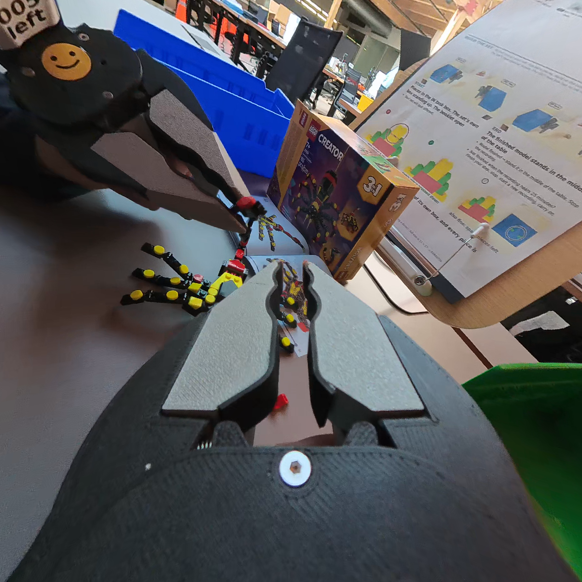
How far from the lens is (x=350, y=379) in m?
0.072

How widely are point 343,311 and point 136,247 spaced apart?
224mm

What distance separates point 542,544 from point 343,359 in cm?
4.8

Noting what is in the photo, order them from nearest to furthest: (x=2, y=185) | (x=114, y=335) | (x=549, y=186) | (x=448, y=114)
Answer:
(x=114, y=335) → (x=2, y=185) → (x=549, y=186) → (x=448, y=114)

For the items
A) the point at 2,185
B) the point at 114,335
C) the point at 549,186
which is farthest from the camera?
the point at 549,186

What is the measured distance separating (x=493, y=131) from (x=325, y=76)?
539.9 centimetres

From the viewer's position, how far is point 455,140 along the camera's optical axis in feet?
1.046

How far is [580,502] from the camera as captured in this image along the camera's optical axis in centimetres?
26.8

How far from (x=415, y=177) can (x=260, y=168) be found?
254mm

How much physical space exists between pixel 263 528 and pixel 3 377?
7.27 inches

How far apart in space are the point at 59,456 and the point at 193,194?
159 mm

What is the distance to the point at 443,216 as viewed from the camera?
309mm

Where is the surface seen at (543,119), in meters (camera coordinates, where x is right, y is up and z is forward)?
(0.276, 0.188, 0.280)

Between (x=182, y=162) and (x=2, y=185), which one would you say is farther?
(x=2, y=185)

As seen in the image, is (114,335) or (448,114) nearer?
(114,335)

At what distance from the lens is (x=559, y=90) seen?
0.280 m

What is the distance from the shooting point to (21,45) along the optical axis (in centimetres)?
15.2

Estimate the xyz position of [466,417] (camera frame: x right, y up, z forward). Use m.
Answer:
(0.042, -0.030, 0.063)

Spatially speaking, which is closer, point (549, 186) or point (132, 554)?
point (132, 554)

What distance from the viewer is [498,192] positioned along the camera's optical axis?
0.286 m

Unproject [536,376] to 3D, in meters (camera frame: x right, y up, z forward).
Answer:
(0.205, -0.070, 0.216)

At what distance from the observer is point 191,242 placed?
0.281 m

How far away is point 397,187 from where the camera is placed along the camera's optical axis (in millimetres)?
246
